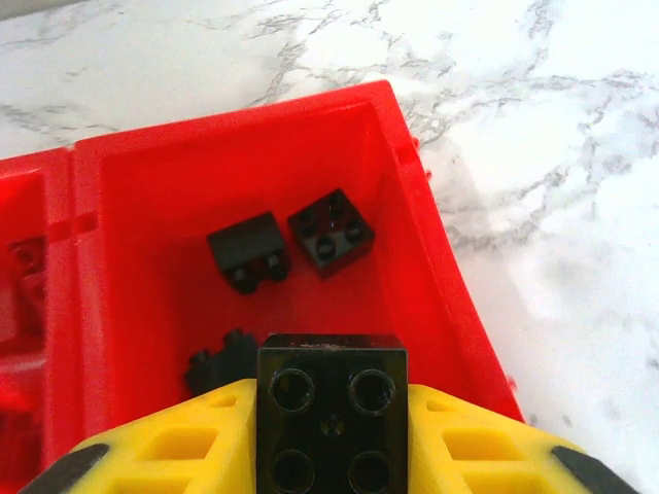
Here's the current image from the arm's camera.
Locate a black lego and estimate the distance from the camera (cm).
(332, 423), 7.9 cm
